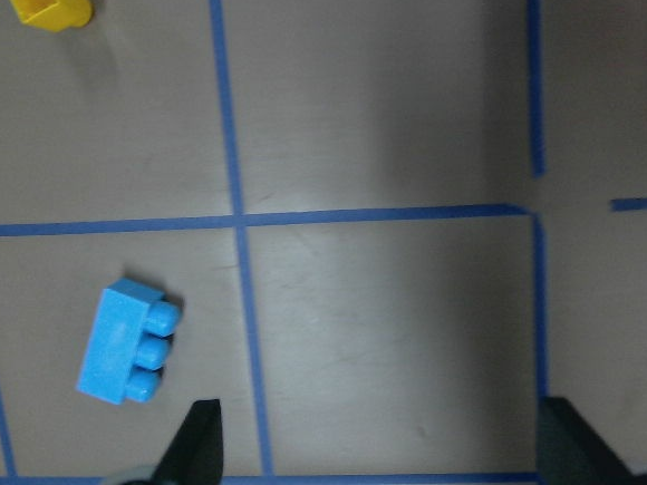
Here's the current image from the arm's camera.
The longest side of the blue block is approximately 9.9 cm.
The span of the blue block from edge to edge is 6.2 cm.
